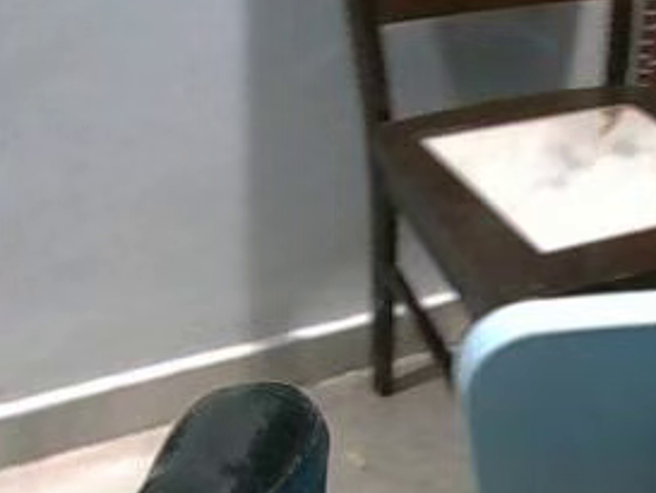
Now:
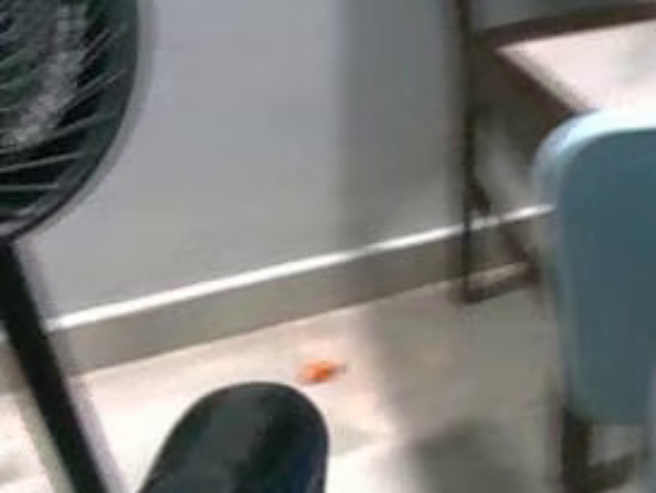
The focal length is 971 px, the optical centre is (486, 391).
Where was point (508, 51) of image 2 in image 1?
[428, 144]
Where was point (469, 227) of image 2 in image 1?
[386, 315]
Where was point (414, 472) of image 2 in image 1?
out of view
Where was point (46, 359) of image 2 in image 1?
out of view
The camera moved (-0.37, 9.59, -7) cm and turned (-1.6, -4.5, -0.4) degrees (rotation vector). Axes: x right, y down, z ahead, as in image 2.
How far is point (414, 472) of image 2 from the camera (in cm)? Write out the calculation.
Match in image 1: out of view, so can't triangulate
Depth by eye ≈ 119.8 cm
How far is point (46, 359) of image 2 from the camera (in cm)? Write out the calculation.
Match in image 1: out of view, so can't triangulate
Depth by eye ≈ 68.7 cm
